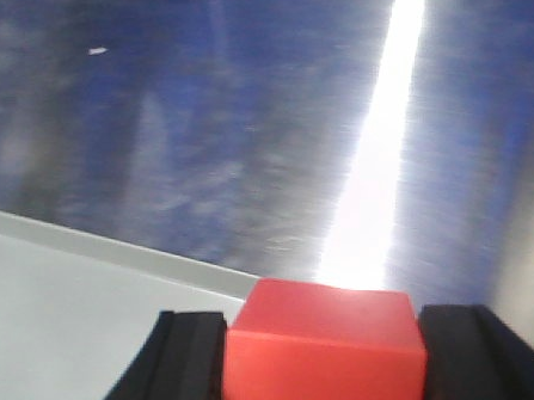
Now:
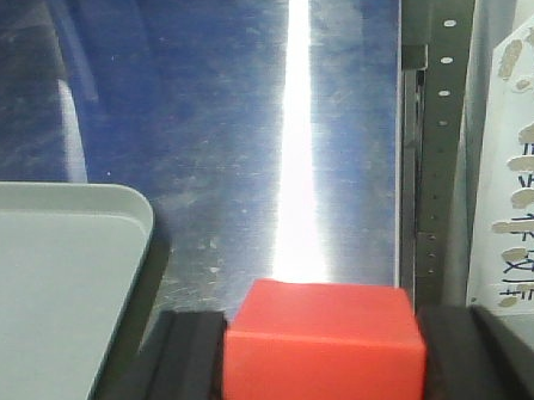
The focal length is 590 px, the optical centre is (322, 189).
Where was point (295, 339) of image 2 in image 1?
moved
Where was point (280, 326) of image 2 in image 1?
moved
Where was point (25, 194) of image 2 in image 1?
[212, 273]
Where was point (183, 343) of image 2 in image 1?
on the gripper
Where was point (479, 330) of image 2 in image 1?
on the gripper
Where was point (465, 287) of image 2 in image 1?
out of view
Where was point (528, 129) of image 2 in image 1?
out of view
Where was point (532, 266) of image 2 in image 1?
out of view
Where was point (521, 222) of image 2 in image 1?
out of view
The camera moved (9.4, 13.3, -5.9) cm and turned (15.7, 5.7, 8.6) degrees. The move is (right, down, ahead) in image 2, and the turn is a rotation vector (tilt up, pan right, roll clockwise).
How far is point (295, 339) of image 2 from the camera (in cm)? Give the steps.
Same point in image 1: it moved, so can't triangulate
Depth: about 9.4 cm
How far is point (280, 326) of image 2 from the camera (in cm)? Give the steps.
Same point in image 1: it moved, so can't triangulate
Depth: about 9.8 cm
